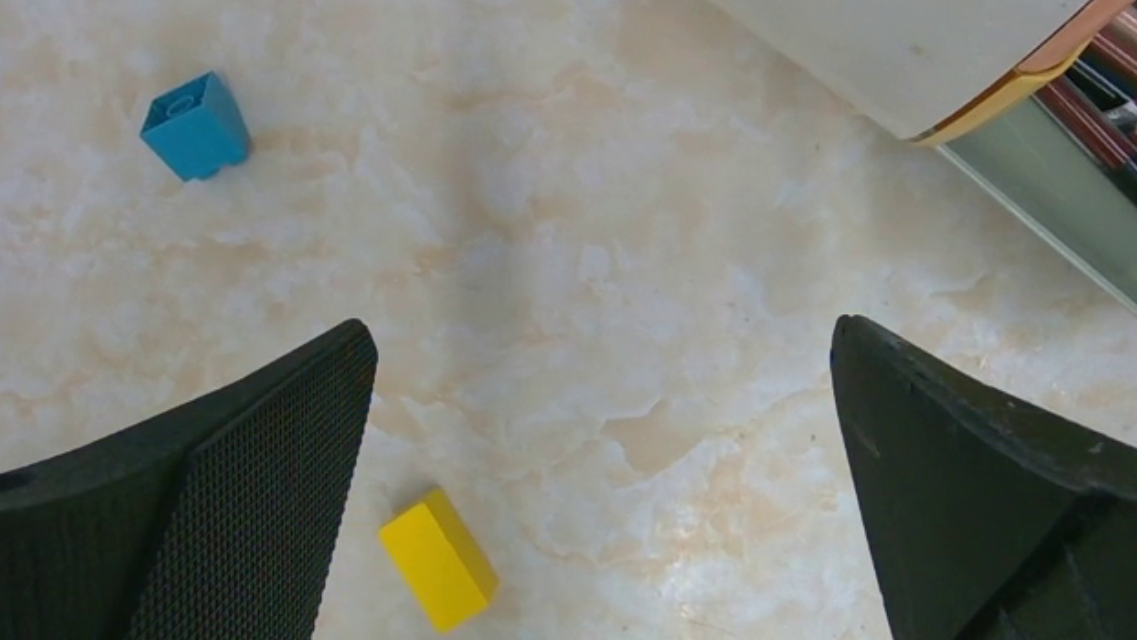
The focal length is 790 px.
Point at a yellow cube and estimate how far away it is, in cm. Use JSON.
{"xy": [430, 544], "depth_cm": 32.3}
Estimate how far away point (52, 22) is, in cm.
37.1
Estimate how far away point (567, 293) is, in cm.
34.7
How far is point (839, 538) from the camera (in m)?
0.33
